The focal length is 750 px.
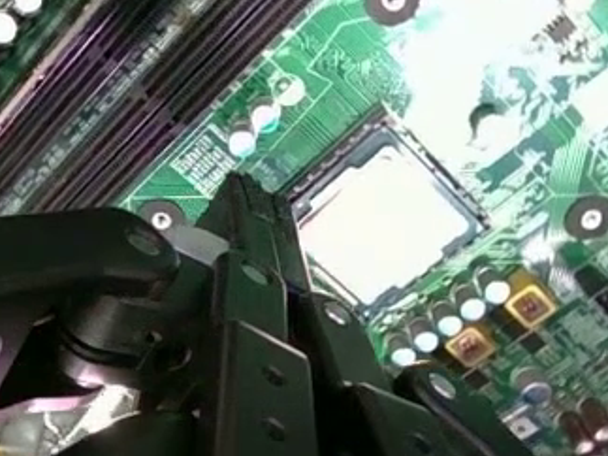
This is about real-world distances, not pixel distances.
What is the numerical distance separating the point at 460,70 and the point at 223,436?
0.124 m

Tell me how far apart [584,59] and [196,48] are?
8.7 cm

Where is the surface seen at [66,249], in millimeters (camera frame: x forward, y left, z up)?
(99, 32, -3)

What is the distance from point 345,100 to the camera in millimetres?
179

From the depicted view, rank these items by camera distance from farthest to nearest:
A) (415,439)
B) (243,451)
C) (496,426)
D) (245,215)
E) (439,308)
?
(439,308) > (245,215) > (496,426) > (415,439) > (243,451)

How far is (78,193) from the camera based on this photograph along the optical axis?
18.0 cm

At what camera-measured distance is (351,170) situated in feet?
0.593

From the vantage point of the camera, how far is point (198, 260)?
0.406ft

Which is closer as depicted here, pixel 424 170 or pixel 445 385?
pixel 445 385

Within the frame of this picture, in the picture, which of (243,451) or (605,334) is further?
(605,334)

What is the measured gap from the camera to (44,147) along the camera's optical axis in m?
0.172

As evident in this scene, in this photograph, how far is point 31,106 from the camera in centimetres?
16.6

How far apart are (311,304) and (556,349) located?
4.52 inches

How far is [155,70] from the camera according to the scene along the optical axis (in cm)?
16.6

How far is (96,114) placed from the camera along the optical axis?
17.2 cm

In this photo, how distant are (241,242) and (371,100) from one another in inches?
2.27

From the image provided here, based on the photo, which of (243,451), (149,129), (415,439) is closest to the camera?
(243,451)

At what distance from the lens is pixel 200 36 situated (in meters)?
0.165

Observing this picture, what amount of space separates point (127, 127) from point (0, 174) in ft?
0.110

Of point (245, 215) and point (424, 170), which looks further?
point (424, 170)

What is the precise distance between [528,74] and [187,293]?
104 mm

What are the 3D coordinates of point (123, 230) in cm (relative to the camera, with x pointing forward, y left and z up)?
(11.1, 2.7, 0.0)

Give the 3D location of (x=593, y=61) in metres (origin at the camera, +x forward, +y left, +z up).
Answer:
(0.179, -0.064, 0.037)
